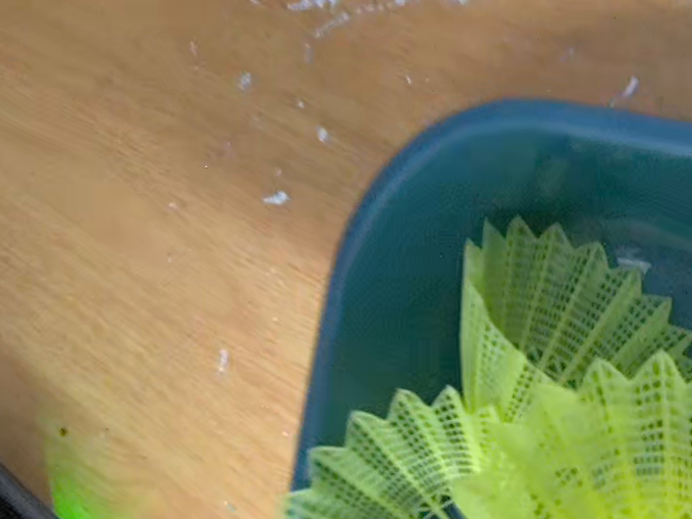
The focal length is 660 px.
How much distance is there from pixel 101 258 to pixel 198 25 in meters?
0.109

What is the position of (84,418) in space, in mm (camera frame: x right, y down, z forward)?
(-115, 72, 360)

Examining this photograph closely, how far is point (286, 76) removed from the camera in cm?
27.8

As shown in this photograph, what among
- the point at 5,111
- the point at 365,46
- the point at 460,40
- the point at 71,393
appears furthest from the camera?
the point at 5,111

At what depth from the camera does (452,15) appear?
22.6cm

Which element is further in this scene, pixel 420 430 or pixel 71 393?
pixel 71 393

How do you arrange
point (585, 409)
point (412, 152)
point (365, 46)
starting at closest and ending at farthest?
point (585, 409) → point (412, 152) → point (365, 46)

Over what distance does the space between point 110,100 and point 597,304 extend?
0.259 metres

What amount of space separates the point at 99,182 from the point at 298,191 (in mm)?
125

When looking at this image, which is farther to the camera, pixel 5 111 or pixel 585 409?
pixel 5 111

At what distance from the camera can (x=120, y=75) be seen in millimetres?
350

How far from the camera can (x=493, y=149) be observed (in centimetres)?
14.4

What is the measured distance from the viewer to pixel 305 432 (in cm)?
16.1

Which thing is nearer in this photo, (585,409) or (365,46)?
(585,409)

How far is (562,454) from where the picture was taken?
0.129 m

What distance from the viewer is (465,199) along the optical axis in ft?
0.517

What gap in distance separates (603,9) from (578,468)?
0.127m

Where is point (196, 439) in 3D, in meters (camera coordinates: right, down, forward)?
(-0.058, 0.071, 0.304)

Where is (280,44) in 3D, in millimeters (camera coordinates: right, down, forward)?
(-19, -73, 281)

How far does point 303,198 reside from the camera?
0.268 metres

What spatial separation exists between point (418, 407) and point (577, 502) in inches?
1.74

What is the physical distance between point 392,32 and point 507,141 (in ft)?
0.382

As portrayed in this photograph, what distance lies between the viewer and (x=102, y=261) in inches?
13.96
